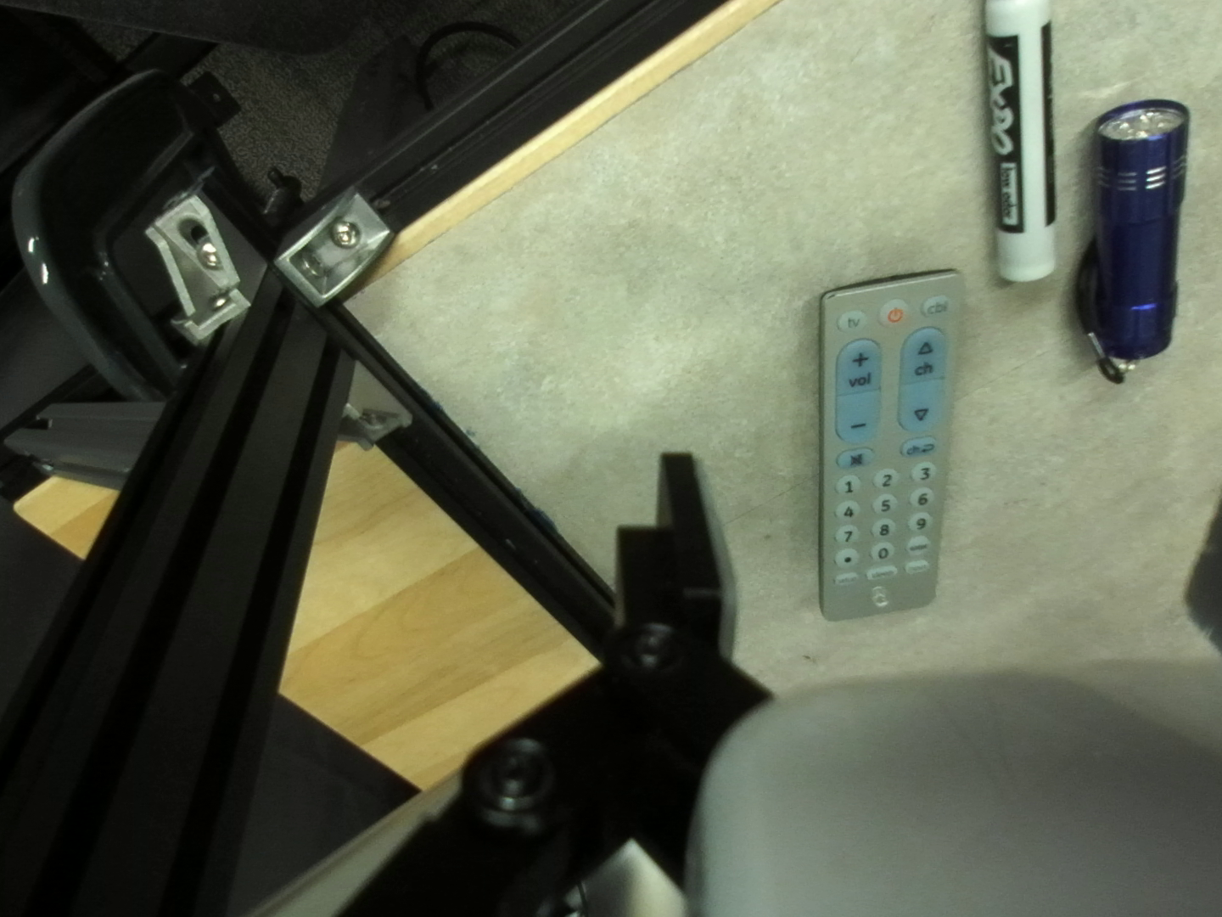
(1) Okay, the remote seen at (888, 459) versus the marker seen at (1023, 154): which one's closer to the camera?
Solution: Between the remote seen at (888, 459) and the marker seen at (1023, 154), the one that comes first in depth is the marker.
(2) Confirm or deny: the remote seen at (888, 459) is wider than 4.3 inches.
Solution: No.
